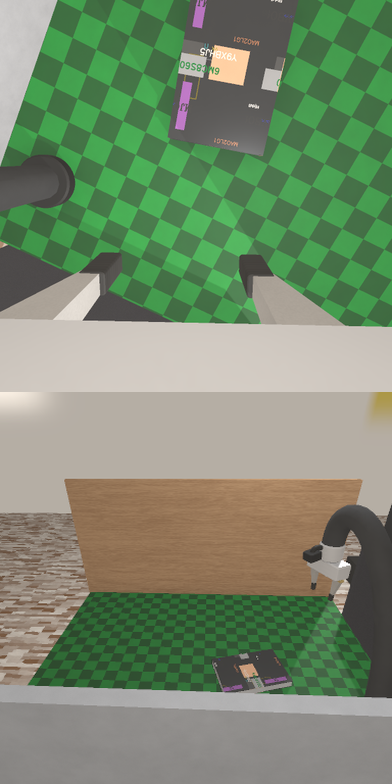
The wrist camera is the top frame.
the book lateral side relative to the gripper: right
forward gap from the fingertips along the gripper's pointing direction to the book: 11 inches
